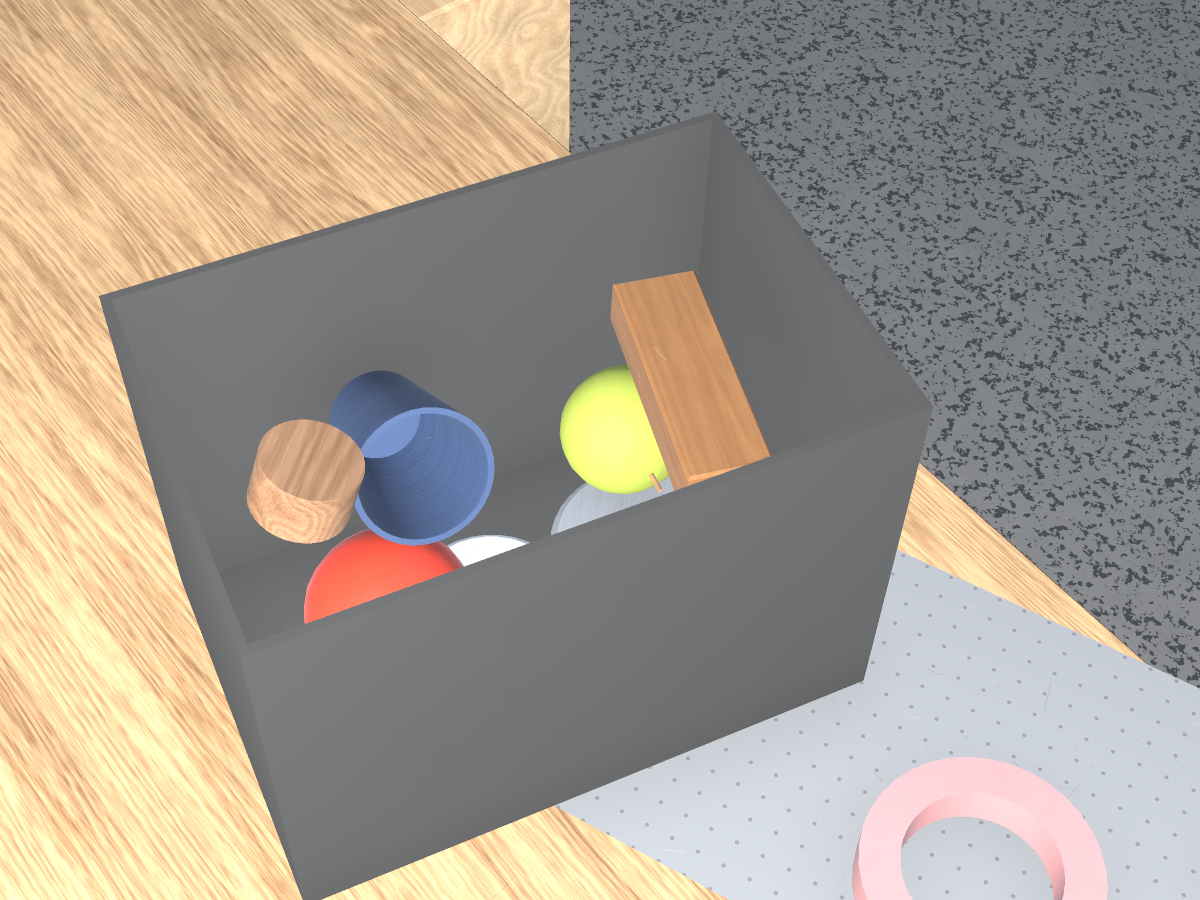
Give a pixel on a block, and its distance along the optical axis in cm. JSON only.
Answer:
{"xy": [685, 378], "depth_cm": 82.8}

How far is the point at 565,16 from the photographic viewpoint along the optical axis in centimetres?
183.6

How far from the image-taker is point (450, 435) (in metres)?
0.872

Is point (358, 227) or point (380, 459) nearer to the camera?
point (358, 227)

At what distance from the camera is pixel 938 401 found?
194.4 cm

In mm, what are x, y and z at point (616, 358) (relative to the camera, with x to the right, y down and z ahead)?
(9, -49, 970)

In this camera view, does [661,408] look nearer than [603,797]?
Yes

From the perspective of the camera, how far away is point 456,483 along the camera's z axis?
862 millimetres

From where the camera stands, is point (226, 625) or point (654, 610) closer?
point (226, 625)

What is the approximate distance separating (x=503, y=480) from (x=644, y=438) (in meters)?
0.166

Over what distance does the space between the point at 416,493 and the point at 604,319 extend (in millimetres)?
144

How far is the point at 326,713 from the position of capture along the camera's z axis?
72.9 centimetres

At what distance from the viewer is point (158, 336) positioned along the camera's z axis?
0.813m

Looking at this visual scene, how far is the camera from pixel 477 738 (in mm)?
799

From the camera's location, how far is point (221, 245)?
3.649 feet

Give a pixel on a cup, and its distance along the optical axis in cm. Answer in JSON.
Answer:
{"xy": [413, 459], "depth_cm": 89.4}

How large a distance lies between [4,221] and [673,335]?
1.631ft

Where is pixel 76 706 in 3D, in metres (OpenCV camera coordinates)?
(-0.263, 0.129, 0.911)

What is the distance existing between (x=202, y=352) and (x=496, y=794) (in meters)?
0.246
